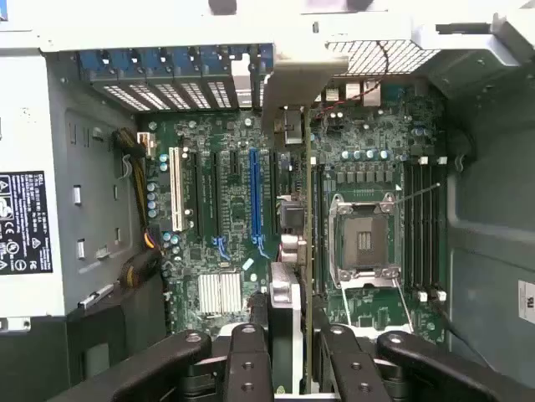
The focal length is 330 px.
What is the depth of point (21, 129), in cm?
20.5
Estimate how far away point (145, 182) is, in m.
0.350
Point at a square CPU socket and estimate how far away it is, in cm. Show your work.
Pixel: (364, 242)
Edges: (364, 217), (364, 268)
Size in pixels = 268 − 217 = 51 px
Real size ≈ 5.6 cm
Distance = focal length × real size ÷ size in pixels = 330 × 5.6 ÷ 51 = 36.2 cm
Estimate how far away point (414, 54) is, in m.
0.265
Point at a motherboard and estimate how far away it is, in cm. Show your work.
Pixel: (220, 182)
Edges: (149, 221), (444, 212)
Size in pixels = √((444 − 149)² + (221 − 212)²) = 295 px
Real size ≈ 32.4 cm
Distance = focal length × real size ÷ size in pixels = 330 × 32.4 ÷ 295 = 36.2 cm
